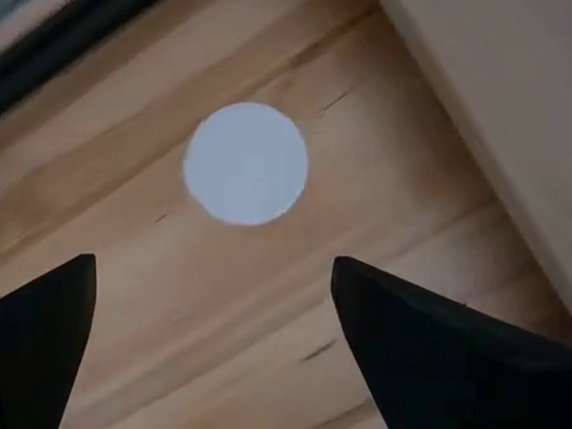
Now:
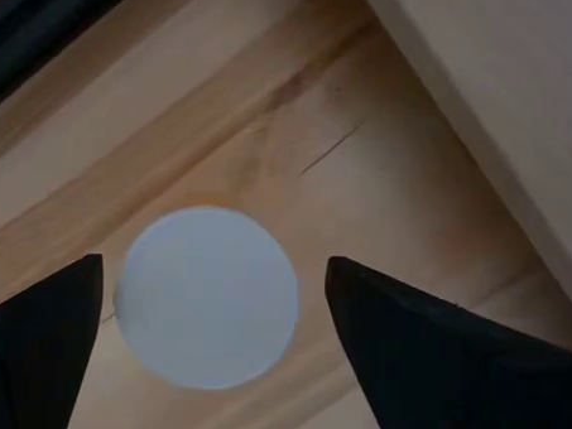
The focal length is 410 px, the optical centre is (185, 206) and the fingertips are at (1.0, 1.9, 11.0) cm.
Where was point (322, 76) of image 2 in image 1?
[335, 45]
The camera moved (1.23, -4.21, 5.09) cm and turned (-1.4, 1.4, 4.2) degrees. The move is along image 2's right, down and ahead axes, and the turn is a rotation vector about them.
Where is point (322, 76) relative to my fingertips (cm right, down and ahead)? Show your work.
In image 1: (335, 45)
Lens distortion: small
With the camera's turn undone = (335, 45) rotated by (1.4, -1.4, -4.2) degrees = (313, 24)
Parallax in y = 24 − 76 = -52 px
Pixels from centre = 24 − 206 = -182 px
Depth = (focal length × move down − pixels from centre × move ahead) / parallax = (410 × (-4.21) − (-182) × 5.09) / (-52) = (-1726.1 − (-926.38)) / (-52) = -799.72 / (-52) = 15.4 cm
Right of the camera = (x − centre x) × depth / focal length = (322 − 185) × 15.4 / 410 = 5.1 cm
Down from the camera = (y − centre y) × depth / focal length = (76 − 206) × 15.4 / 410 = -4.9 cm
From the fingertips = (right, down, depth) − fingertips = (5.1, -4.9, 15.4) − (1.0, 1.9, 11.0) = (4.1, -6.8, 4.4) cm
Between the fingers? no
